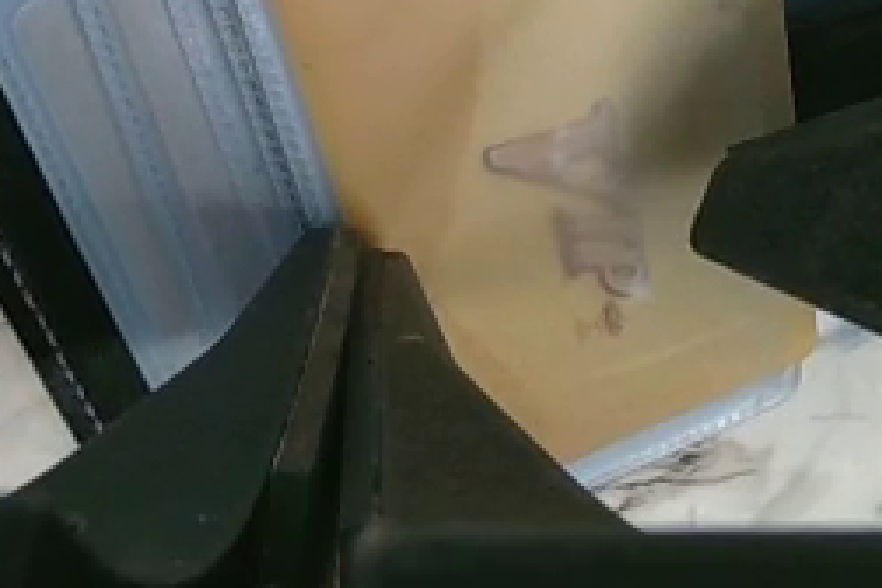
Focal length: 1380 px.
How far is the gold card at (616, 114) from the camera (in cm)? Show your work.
True span: about 5.3 cm
Edges: (343, 212), (785, 55)
Apparent span = sqrt((785 - 343)^2 + (212 - 55)^2) = 469 px
Depth = focal length * true span / apparent span = 1380 * 5.3 / 469 = 15.6 cm
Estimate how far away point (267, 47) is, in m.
0.139
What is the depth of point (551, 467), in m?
0.086
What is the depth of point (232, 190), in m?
0.147
